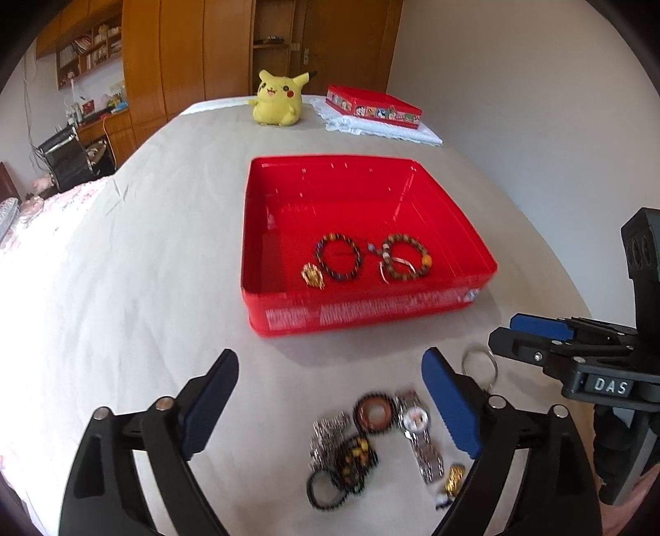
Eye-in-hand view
The photo places the spot at (137, 176) at a depth of 382 millimeters.
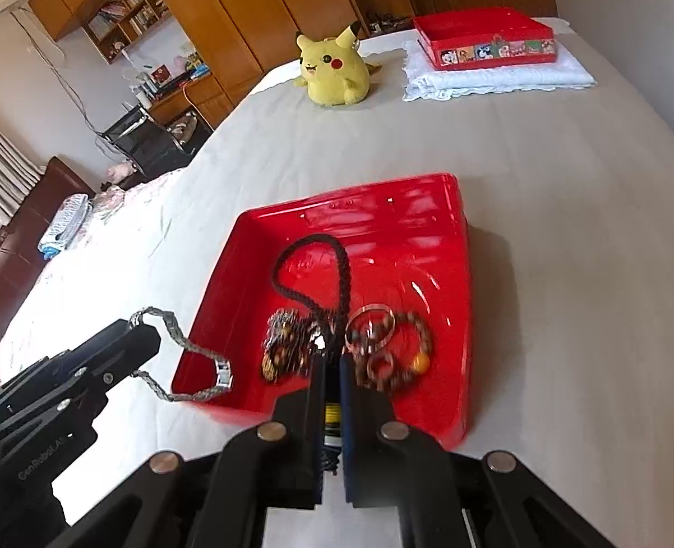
The photo places the spot at (266, 7) at a depth of 1574 millimeters.
